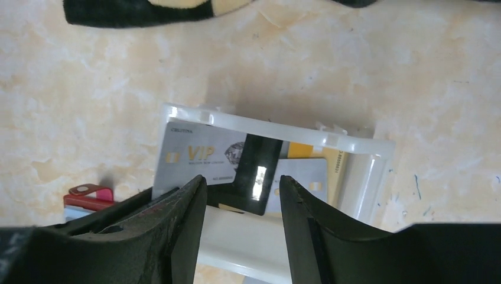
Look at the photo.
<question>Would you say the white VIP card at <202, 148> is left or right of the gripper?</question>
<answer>Left</answer>
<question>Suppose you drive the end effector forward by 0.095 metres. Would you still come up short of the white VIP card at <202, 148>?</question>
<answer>No</answer>
